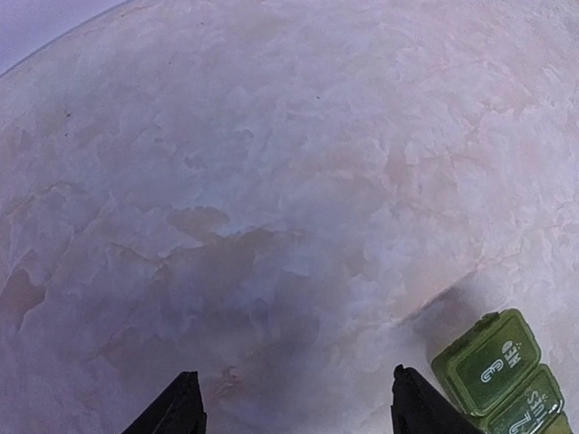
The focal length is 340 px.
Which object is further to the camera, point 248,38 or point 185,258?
point 248,38

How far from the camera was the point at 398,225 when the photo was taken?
5.85 inches

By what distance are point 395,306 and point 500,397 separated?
0.060 meters

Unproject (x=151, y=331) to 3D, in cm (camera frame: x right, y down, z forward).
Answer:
(-6.0, 5.0, 13.4)

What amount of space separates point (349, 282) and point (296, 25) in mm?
159

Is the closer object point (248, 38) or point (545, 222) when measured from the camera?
point (545, 222)

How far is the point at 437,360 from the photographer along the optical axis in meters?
0.126

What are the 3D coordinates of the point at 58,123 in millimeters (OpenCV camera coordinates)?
(-144, -59, 172)

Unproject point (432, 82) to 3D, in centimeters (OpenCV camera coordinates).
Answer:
(8.4, -7.9, 17.7)

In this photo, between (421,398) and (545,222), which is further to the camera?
(545,222)

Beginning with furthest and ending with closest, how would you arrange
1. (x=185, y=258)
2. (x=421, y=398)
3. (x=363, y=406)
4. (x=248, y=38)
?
(x=248, y=38) → (x=185, y=258) → (x=363, y=406) → (x=421, y=398)

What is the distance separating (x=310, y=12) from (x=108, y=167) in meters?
0.158

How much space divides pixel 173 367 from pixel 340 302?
77 mm

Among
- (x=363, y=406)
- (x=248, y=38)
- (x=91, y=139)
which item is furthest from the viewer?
(x=248, y=38)

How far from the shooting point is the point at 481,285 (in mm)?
139

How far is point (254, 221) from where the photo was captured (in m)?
0.150

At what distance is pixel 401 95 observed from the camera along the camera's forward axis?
0.173 metres

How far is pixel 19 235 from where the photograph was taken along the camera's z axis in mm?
149

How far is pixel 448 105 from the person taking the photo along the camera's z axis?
6.73 inches

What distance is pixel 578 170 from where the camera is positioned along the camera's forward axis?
0.521ft

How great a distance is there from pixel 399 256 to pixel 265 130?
88 millimetres

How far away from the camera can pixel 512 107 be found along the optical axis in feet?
0.565

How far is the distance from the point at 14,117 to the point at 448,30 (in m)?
0.310
